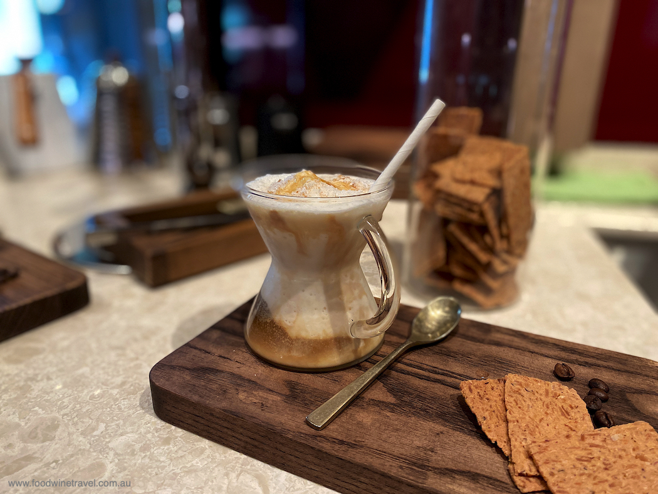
In this image, is the seeded cracker at <540, 416> narrower than 2 centimeters? Answer yes or no.
no
How long is the glass mug at <318, 271> please, in cm? Digits only.
11.3
Depth to the glass mug at <318, 271>, please. Measure in cm. Digits only.
33.5
The metal spoon at <420, 334> is how far from the camera, in cm? Digits only.
36.7
Give me the range from the camera to the white paper straw at <408, 144>. Measure in cm. Digits only.
31.9
What would the cracker in jar at <517, 200> measure tip to tip, in cm? Digits only.
7.2
